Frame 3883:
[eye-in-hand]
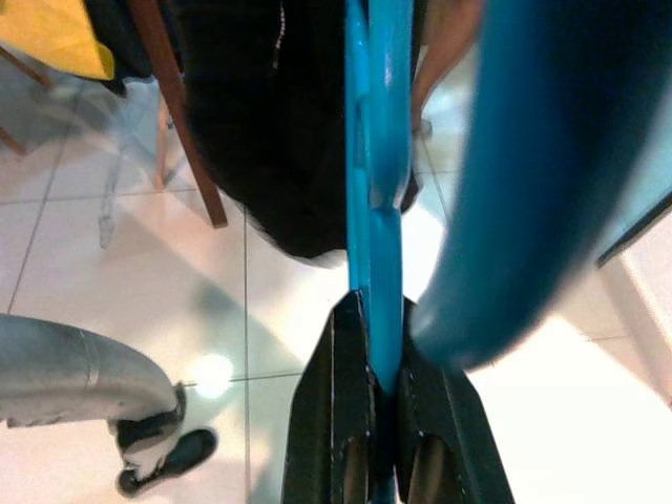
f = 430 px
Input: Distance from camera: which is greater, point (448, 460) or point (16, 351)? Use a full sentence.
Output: Checking point (448, 460) against point (16, 351), the farther from the camera turns out to be point (16, 351).
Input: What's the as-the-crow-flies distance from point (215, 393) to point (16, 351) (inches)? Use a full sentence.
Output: Taking depth into account, point (215, 393) and point (16, 351) are 23.4 inches apart.
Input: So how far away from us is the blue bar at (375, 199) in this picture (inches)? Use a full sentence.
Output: The z-distance from the camera to the blue bar at (375, 199) is 2.8 inches.
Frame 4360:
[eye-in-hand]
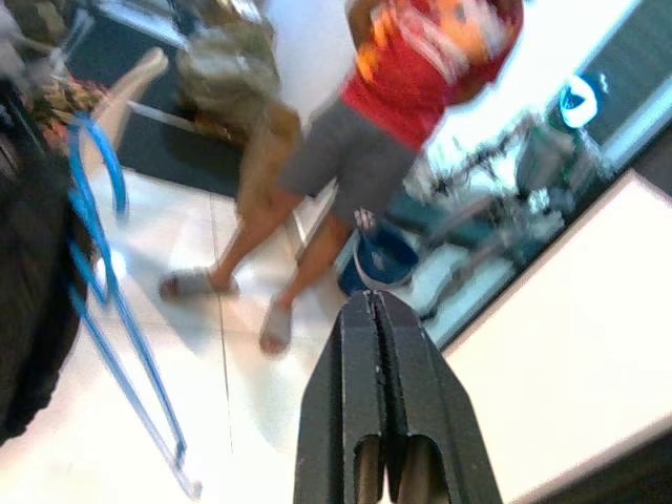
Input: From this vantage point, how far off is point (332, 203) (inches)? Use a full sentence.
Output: The scene depth at point (332, 203) is 51.4 inches.
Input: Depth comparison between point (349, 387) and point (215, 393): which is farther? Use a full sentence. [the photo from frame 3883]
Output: When point (349, 387) and point (215, 393) are compared by camera distance, the farther is point (215, 393).
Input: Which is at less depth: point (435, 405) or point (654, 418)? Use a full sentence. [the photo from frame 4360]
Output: Of point (435, 405) and point (654, 418), the camera is closer to point (435, 405).
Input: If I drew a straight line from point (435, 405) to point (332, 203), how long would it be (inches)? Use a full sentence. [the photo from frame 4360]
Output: The Euclidean distance from point (435, 405) to point (332, 203) measures 49.0 inches.
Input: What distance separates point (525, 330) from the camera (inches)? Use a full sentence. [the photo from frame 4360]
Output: Looking through the camera, point (525, 330) is about 33.1 inches away.
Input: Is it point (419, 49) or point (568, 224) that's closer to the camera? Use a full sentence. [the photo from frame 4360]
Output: Measured from the camera, the closer of point (419, 49) and point (568, 224) is point (568, 224).
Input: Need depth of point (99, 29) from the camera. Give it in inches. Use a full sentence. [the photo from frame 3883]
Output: The scene depth at point (99, 29) is 24.6 inches.
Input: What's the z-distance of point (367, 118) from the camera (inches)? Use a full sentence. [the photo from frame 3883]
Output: Point (367, 118) has a depth from the camera of 2.6 inches.
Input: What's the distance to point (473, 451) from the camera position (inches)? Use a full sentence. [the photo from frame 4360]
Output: From where the picture was taken, point (473, 451) is about 2.7 inches away.
